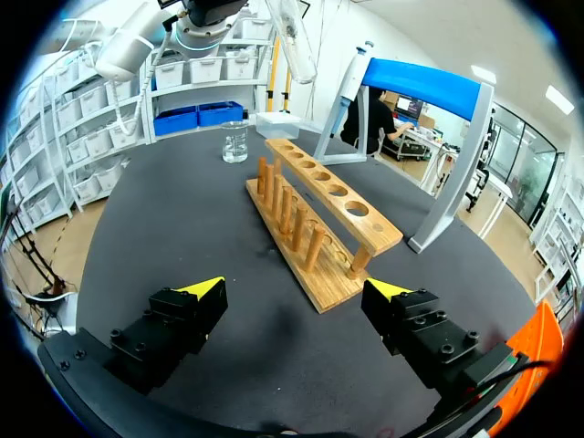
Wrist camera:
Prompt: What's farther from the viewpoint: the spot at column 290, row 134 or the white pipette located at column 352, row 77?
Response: spot at column 290, row 134

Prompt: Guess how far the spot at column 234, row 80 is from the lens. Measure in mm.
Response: 1352

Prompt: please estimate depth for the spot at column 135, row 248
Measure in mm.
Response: 193

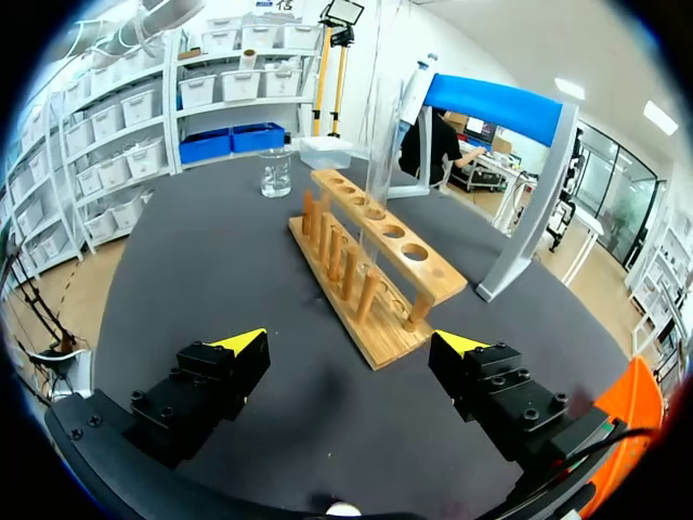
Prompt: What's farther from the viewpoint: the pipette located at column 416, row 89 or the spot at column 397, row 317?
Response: pipette located at column 416, row 89

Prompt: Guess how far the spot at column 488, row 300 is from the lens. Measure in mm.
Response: 249

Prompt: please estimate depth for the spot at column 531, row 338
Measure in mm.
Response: 203

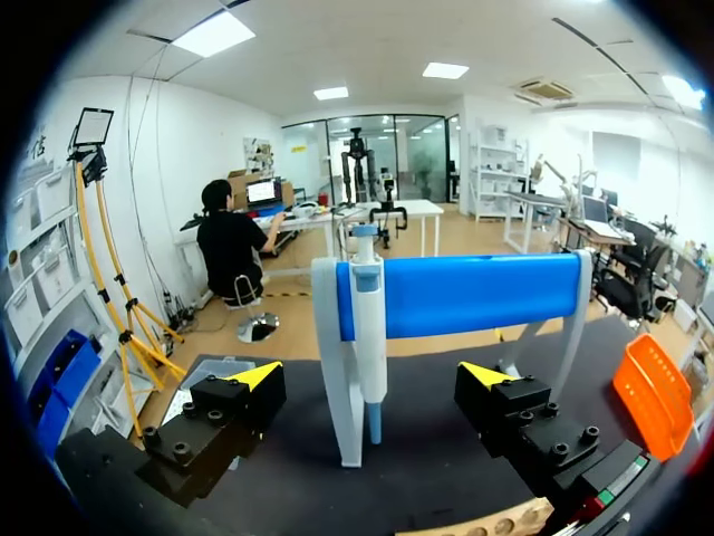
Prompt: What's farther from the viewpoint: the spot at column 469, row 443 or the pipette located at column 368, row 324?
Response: spot at column 469, row 443

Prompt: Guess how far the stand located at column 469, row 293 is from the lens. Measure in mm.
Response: 195

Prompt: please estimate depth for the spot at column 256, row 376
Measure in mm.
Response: 86

